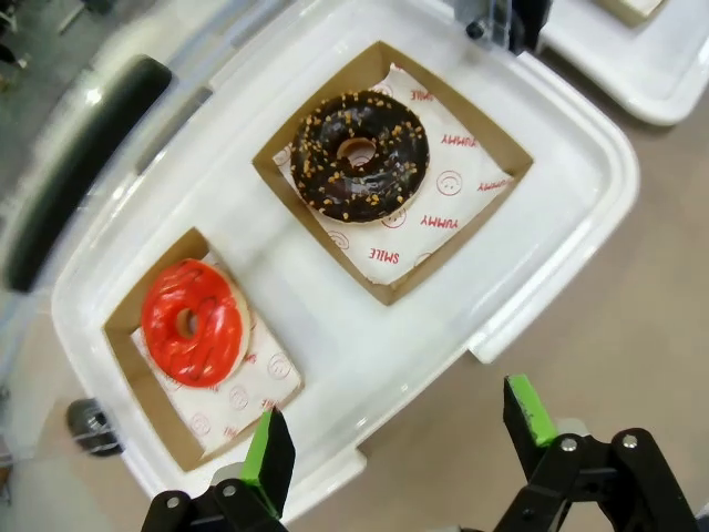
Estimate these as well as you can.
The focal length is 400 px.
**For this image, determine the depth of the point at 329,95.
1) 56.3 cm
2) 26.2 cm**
2) 26.2 cm

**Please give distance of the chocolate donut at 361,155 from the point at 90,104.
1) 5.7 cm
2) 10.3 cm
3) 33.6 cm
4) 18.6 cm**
4) 18.6 cm

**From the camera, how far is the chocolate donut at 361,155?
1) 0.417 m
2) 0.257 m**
2) 0.257 m

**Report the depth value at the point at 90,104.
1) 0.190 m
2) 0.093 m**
2) 0.093 m

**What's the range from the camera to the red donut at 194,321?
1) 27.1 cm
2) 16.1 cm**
1) 27.1 cm

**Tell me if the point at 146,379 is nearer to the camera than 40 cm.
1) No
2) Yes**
2) Yes

